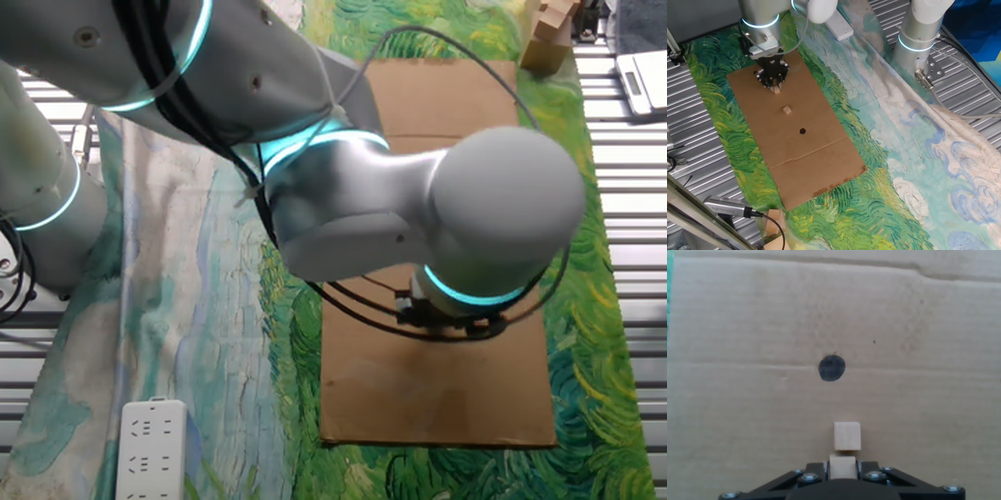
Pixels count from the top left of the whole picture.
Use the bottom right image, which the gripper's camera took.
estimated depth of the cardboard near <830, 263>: 28.2 cm.
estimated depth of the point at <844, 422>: 26.4 cm.
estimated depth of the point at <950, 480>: 27.2 cm.
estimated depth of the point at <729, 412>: 27.4 cm.
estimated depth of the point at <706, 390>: 27.5 cm.
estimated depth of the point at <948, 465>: 27.3 cm.
